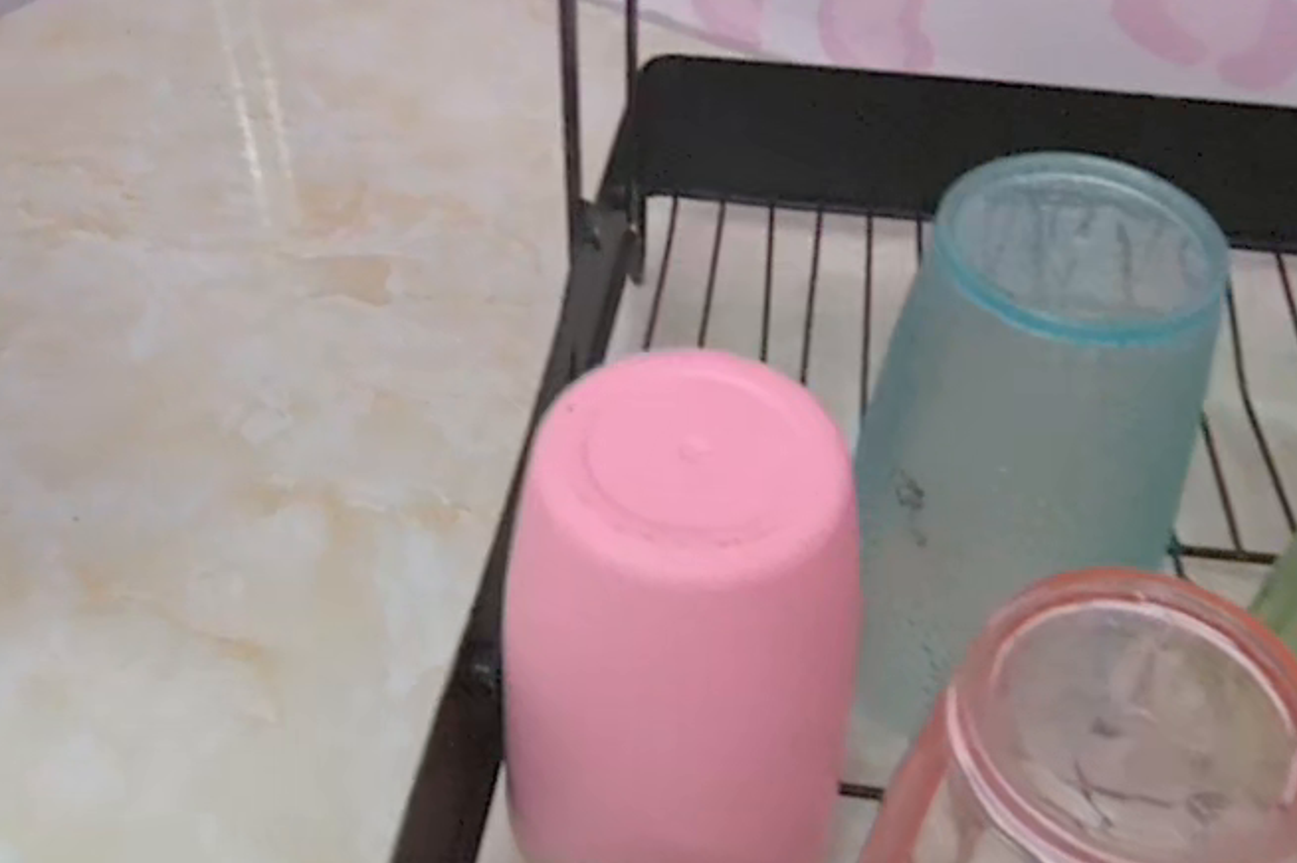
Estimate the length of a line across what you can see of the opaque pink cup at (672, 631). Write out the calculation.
Physical size ≈ 6.6 cm
Opposite edges: (506, 608), (855, 658)
Size in the image = √((855 - 506)² + (658 - 608)²) = 353 px
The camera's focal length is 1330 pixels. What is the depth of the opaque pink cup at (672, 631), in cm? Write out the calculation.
Distance = focal length × physical size / size in the image = 1330 × 6.6 / 353 = 24.9 cm
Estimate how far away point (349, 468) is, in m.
0.43
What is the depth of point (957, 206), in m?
0.27
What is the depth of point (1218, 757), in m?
0.22
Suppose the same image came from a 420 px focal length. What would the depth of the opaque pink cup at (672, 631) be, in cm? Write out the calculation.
Distance = focal length × physical size / size in the image = 420 × 6.6 / 353 = 7.9 cm
